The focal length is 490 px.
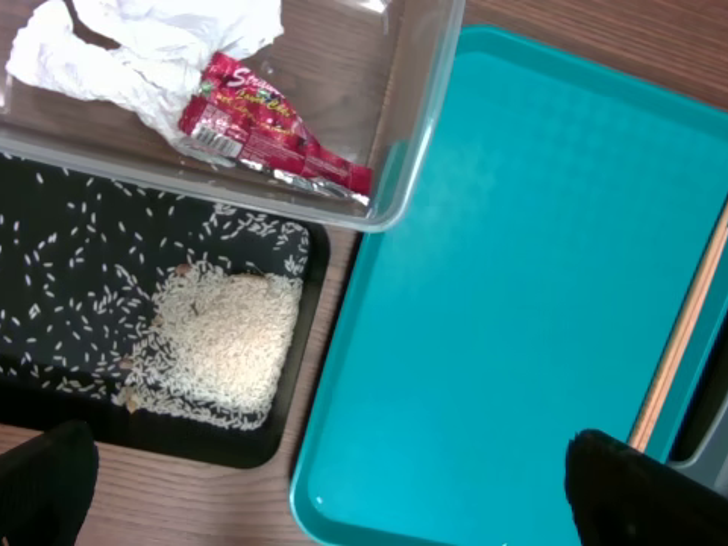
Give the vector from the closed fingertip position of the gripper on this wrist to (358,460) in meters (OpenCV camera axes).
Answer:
(0.002, 0.117, 0.302)

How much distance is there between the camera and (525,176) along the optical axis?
383 mm

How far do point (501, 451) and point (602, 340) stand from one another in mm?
124

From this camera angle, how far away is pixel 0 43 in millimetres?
303

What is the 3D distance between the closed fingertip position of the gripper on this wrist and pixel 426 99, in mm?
219

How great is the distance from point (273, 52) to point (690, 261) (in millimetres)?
370

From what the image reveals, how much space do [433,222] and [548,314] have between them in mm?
123

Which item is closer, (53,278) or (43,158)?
(43,158)

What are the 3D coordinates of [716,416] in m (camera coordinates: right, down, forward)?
(0.280, 0.114, 0.406)

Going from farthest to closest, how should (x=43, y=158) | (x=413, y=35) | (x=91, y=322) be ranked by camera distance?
1. (x=91, y=322)
2. (x=413, y=35)
3. (x=43, y=158)

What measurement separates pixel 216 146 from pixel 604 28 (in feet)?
0.983

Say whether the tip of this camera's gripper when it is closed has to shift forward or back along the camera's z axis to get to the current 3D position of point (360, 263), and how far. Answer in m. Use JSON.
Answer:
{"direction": "forward", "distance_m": 0.267}

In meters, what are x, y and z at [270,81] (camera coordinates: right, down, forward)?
(-0.065, -0.133, 0.339)

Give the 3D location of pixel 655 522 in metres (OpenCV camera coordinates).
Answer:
(0.042, 0.036, 0.073)

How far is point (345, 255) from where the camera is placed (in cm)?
37.1

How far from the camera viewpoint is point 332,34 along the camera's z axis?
342mm

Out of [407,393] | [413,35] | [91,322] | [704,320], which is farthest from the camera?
[704,320]

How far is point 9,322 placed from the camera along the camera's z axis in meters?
0.335

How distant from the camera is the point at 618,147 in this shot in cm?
39.2

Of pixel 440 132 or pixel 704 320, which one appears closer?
pixel 440 132

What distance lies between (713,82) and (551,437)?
1.019ft

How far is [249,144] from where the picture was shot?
32.3 cm

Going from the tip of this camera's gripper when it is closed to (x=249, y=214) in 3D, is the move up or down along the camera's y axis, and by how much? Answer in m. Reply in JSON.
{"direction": "up", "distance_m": 0.076}

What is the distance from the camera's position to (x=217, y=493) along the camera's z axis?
0.383 meters

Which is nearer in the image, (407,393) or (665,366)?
(407,393)

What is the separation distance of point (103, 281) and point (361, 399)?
212mm

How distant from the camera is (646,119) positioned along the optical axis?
1.287ft
